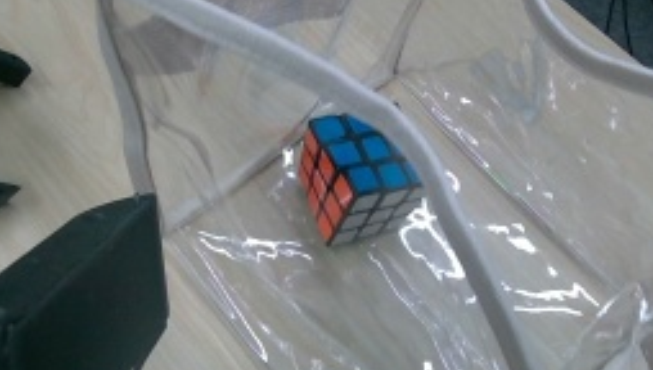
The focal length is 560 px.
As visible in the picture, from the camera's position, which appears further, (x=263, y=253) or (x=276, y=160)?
(x=276, y=160)

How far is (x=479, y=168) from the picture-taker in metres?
0.378

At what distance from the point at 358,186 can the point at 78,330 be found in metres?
0.229

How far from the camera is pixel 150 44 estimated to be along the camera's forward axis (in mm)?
196

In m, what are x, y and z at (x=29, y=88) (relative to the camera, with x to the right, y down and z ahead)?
(-0.198, -0.065, 0.389)

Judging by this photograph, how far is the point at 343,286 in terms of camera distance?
33.5cm

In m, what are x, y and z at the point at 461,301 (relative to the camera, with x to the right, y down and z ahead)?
(0.082, 0.071, 0.335)

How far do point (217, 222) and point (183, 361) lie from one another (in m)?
0.083

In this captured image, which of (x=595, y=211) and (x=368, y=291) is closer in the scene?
(x=368, y=291)

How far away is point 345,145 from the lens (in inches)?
12.04

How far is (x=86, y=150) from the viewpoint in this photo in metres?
0.370

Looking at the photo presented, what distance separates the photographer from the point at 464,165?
378 mm

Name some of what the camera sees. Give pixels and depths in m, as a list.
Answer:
- cube [356,178]: 0.295 m

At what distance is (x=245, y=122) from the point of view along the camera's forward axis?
0.385 m

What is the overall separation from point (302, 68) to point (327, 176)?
0.158 metres

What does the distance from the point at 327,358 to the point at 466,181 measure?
5.83 inches

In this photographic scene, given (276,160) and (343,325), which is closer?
(343,325)

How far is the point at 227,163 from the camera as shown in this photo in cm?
37.0
